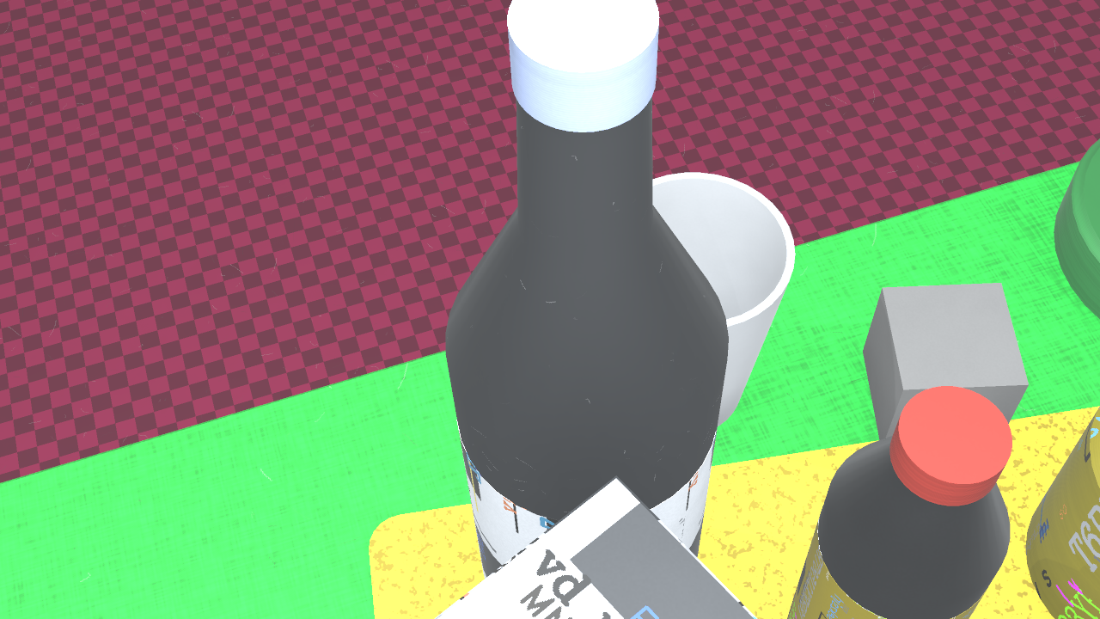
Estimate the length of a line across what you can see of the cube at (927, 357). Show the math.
Physical span ≈ 6.4 cm
Endpoints: (865, 365), (1018, 346)
Span in pixels = √((1018 − 865)² + (365 − 346)²) = 154 px
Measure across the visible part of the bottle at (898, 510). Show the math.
Physical span ≈ 5.3 cm
Endpoints: (829, 488), (1008, 545)
Span in pixels = √((1008 − 829)² + (545 − 488)²) = 188 px
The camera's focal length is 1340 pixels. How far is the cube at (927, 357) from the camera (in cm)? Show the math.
Distance from the camera = focal length × physical span ÷ span in pixels = 1340 × 6.4 ÷ 154 = 55.7 cm
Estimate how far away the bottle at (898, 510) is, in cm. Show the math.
Distance from the camera = focal length × physical span ÷ span in pixels = 1340 × 5.3 ÷ 188 = 37.8 cm
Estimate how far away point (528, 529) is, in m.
0.380
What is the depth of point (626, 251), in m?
0.306
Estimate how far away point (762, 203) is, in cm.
50.0
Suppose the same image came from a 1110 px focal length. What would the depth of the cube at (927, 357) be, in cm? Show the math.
Distance from the camera = focal length × physical span ÷ span in pixels = 1110 × 6.4 ÷ 154 = 46.1 cm
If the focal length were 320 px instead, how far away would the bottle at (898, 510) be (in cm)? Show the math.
Distance from the camera = focal length × physical span ÷ span in pixels = 320 × 5.3 ÷ 188 = 9.0 cm
